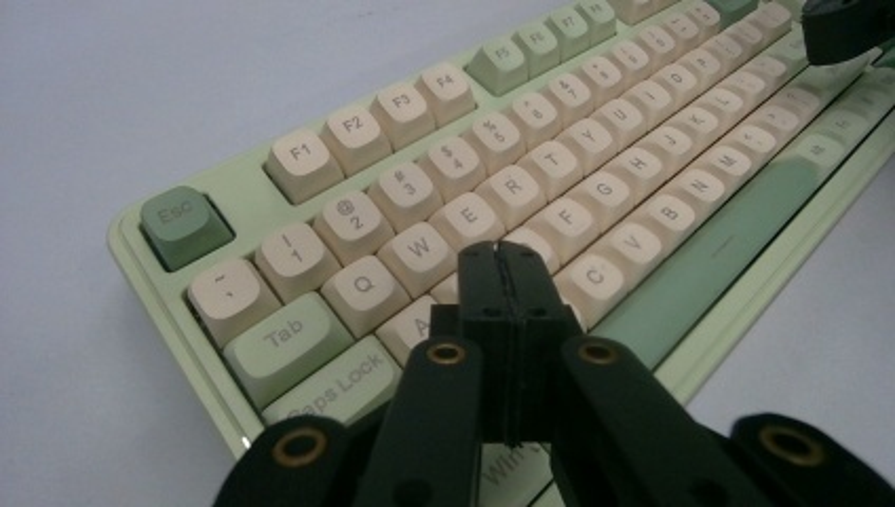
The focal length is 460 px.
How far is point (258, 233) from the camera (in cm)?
13.2
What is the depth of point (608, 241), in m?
0.14
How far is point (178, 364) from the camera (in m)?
0.11
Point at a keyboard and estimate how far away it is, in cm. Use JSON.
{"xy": [636, 140], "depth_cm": 17.1}
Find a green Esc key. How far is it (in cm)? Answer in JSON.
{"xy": [184, 227], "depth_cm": 12.1}
